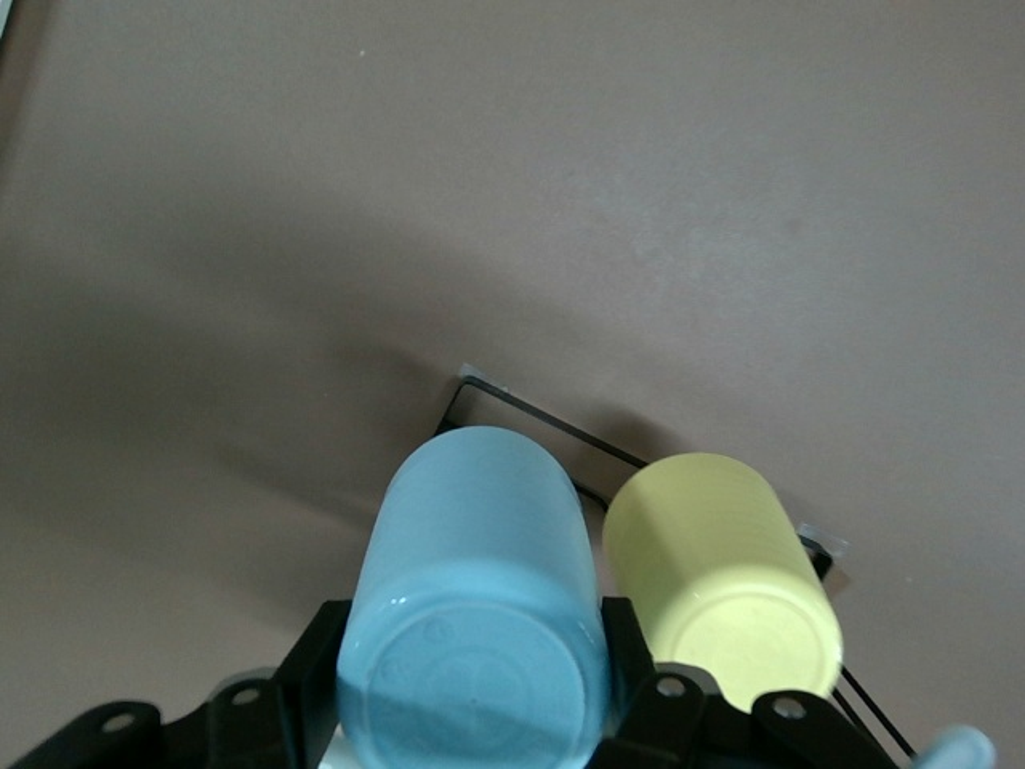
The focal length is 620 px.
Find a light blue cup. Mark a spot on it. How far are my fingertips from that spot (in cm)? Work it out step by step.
Where the fingertips would meet: at (478, 626), depth ≈ 16.4 cm
Light blue cup: at (474, 656), depth ≈ 11.9 cm
Forward = object depth − fingertip depth = 11.9 − 16.4 = -4.5 cm
Right of the fingertips ≈ 0.2 cm
Down from the fingertips ≈ -1.1 cm
Total distance = √(forward² + right² + down²) = √((-4.5)² + 0.2² + (-1.1)²) = 4.6 cm
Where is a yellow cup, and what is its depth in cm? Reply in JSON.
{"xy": [710, 561], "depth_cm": 20.3}
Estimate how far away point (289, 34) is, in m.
0.29
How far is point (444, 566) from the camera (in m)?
0.12
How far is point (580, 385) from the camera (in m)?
0.33
